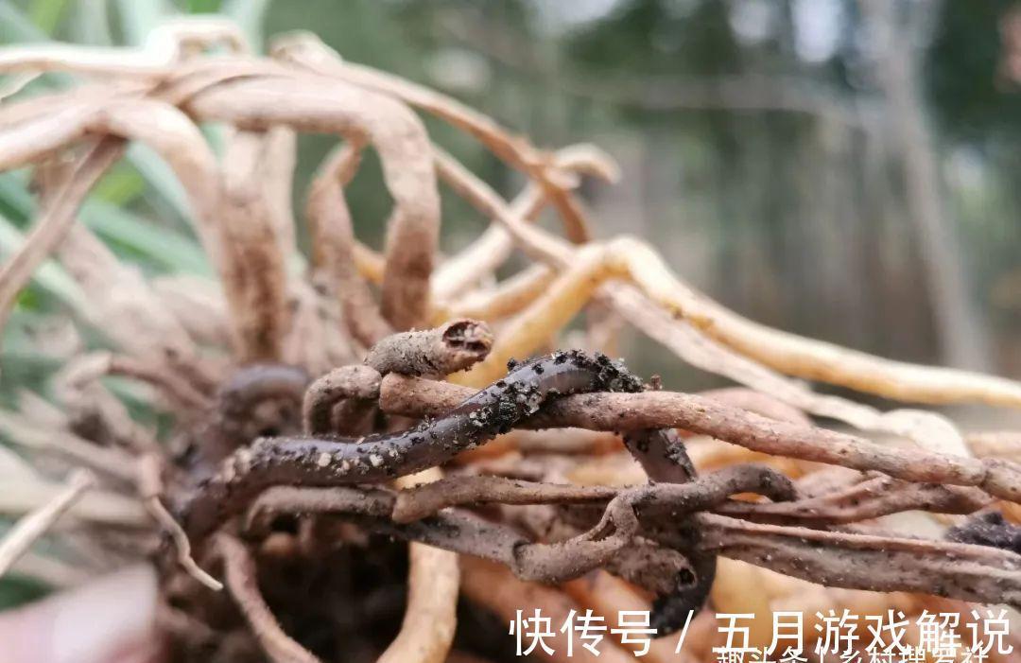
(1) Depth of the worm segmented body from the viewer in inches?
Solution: 5 inches
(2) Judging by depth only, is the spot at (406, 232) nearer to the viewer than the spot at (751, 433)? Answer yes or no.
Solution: no
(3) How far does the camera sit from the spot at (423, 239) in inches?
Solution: 6 inches
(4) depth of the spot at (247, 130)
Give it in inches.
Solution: 6 inches
